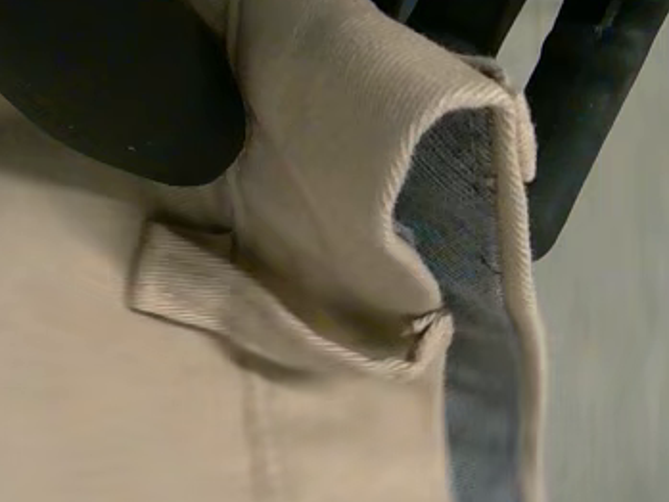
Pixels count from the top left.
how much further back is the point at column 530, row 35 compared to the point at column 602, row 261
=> With the point at column 602, row 261 set to zero depth, the point at column 530, row 35 sits at 6.6in.
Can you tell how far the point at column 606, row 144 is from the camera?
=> The distance between the lens and the point at column 606, row 144 is 29.2in.
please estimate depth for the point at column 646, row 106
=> The distance between the camera and the point at column 646, row 106 comes out to 29.8in.
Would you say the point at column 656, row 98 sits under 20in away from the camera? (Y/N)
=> N
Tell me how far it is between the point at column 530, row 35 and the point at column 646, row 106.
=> Measured in 3D, the distance from the point at column 530, row 35 to the point at column 646, row 106 is 6.2in.
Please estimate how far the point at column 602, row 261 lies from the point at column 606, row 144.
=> The Euclidean distance from the point at column 602, row 261 to the point at column 606, row 144 measures 5.2in.
